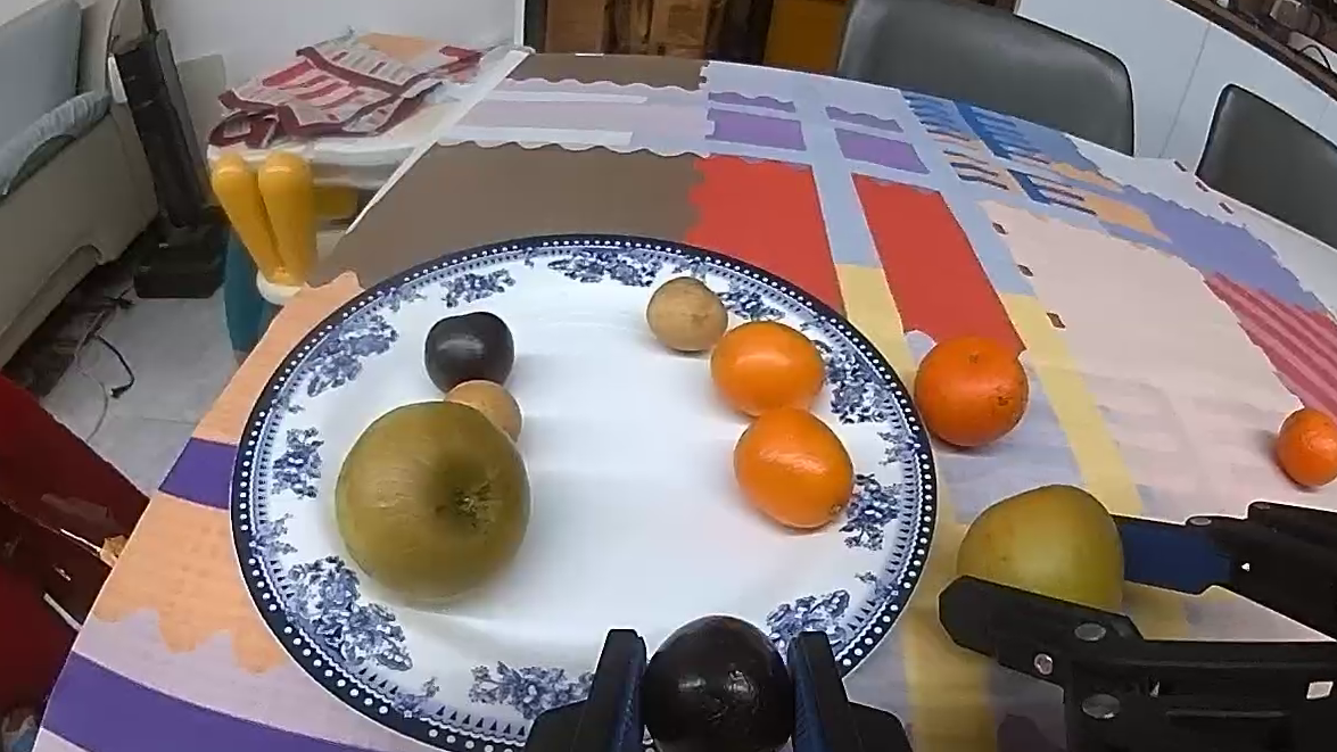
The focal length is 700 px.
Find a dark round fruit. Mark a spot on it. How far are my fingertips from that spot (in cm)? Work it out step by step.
Where the fingertips would meet: pixel (714, 657), depth ~ 13.1 cm
Dark round fruit: pixel (719, 697), depth ~ 10.3 cm
Ahead = object depth - fingertip depth = 10.3 - 13.1 = -2.8 cm
Right of the fingertips ~ 0.1 cm
Down from the fingertips ~ -0.1 cm
Straight-line distance = sqrt(ahead**2 + right**2 + down**2) = sqrt((-2.8)**2 + 0.1**2 + (-0.1)**2) = 2.8 cm
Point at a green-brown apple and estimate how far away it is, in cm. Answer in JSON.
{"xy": [431, 504], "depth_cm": 14.3}
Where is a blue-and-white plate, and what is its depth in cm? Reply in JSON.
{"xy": [884, 430], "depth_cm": 22.1}
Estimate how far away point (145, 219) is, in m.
1.370
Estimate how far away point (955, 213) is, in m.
0.384
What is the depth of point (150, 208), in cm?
137.3
